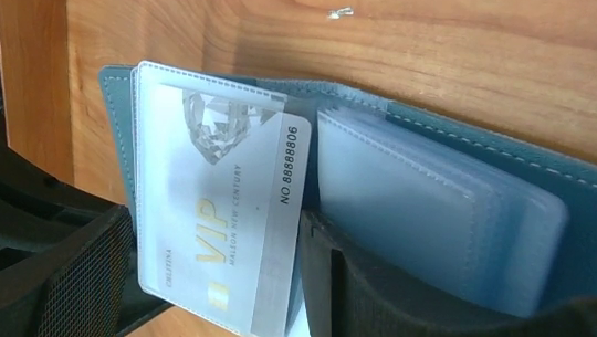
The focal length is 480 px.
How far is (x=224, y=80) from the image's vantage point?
0.14 metres

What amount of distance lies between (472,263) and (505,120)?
30mm

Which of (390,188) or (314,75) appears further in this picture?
(314,75)

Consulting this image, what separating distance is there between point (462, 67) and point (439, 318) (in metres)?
0.06

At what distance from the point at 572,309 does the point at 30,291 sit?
7.5 cm

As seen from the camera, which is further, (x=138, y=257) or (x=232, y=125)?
(x=138, y=257)

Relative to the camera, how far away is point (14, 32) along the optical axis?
320 mm

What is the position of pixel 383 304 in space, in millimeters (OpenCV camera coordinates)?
(13, 21, 76)

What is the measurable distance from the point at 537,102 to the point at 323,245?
5.4cm

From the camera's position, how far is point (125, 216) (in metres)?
0.14

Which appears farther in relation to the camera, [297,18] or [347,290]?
[297,18]

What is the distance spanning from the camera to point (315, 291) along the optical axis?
12.4 centimetres

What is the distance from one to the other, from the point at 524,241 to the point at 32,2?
13.86 inches

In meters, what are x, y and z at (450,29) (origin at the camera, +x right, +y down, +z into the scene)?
(0.034, -0.031, 0.111)

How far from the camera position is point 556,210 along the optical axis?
3.58 inches

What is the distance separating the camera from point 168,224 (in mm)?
167

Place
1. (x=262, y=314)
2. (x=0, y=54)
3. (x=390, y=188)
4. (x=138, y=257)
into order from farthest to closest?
(x=0, y=54) > (x=138, y=257) > (x=262, y=314) > (x=390, y=188)

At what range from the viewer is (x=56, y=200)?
19.0cm

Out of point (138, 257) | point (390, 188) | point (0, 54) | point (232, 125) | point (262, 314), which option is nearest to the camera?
point (390, 188)

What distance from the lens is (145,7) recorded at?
0.23m

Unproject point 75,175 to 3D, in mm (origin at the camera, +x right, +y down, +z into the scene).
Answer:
(-189, 6, 382)

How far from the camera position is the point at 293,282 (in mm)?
155

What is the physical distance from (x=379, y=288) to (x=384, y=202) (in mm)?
35
